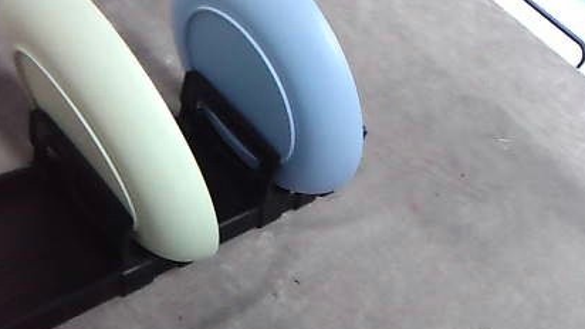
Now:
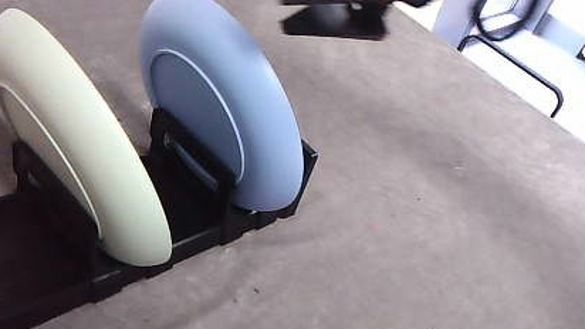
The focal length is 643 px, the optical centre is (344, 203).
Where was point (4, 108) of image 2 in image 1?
[21, 71]
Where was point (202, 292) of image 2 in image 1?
[239, 283]
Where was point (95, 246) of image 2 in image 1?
[129, 237]
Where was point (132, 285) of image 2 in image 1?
[164, 275]
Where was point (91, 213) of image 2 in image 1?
[125, 201]
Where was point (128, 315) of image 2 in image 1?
[160, 311]
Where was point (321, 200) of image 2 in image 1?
[362, 176]
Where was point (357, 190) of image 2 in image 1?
[399, 164]
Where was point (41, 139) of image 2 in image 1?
[70, 118]
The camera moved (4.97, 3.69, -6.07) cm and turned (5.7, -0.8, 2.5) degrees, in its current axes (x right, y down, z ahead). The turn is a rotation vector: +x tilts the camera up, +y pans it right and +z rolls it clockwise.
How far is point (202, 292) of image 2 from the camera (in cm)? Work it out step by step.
Match in image 1: (239, 283)
Lens distortion: small
Without the rotation = (239, 283) rotated by (-5.7, 0.8, -2.5) degrees = (251, 353)
Parallax in y = 353 − 292 = 61 px
Pixels from centre = 353 − 203 = 150 px
Depth = (focal length × move down − pixels from centre × move ahead) / parallax = (643 × 3.69 − 150 × (-6.07)) / 61 = (2372.67 − (-910.5)) / 61 = 3283.17 / 61 = 53.8 cm
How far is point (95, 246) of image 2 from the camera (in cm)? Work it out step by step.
Match in image 1: (129, 237)
Lens distortion: small
Without the rotation = (129, 237) rotated by (-5.7, 0.8, -2.5) degrees = (140, 311)
Parallax in y = 311 − 246 = 65 px
Pixels from centre = 311 − 203 = 108 px
Depth = (focal length × move down − pixels from centre × move ahead) / parallax = (643 × 3.69 − 108 × (-6.07)) / 65 = (2372.67 − (-655.56)) / 65 = 3028.23 / 65 = 46.6 cm
